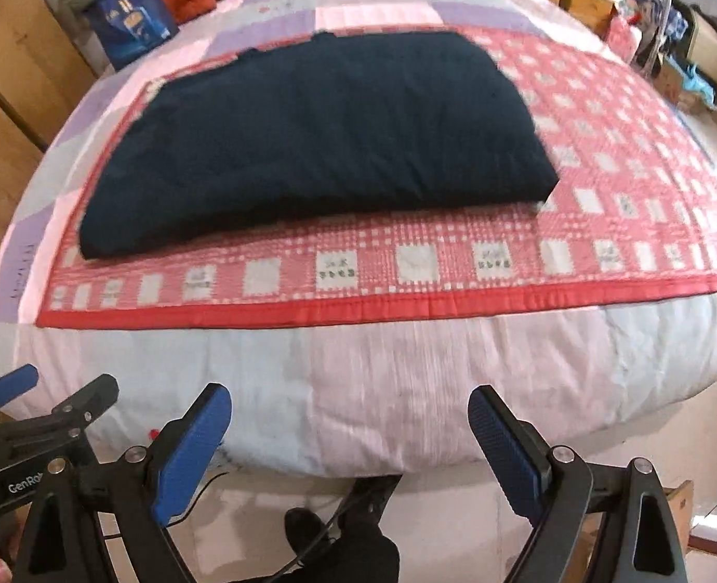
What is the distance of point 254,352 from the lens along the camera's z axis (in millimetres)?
279

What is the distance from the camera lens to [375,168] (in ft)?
0.965

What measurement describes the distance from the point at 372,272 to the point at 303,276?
66mm

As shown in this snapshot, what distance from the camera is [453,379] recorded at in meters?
0.260

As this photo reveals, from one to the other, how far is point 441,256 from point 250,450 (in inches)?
10.16

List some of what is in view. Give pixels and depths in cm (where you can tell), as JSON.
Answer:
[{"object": "red checked blanket", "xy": [414, 264], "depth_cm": 30.1}, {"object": "blue bag", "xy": [129, 30]}, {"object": "dark navy garment", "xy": [316, 139], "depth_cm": 30.3}]

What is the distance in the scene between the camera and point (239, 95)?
334 mm

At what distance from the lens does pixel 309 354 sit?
0.275 meters

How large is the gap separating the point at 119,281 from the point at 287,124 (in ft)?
0.927

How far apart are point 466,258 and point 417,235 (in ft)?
0.174

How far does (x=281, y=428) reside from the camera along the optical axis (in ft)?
0.847

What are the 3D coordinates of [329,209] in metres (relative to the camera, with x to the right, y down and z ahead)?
(-0.029, -0.081, 0.311)

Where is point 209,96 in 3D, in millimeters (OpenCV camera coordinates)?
(-208, -275, 351)

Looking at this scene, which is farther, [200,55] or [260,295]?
[200,55]

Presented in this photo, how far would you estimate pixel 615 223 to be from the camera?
30.3 cm

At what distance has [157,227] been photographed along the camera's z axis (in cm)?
31.5

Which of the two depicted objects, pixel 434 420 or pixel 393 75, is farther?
pixel 393 75
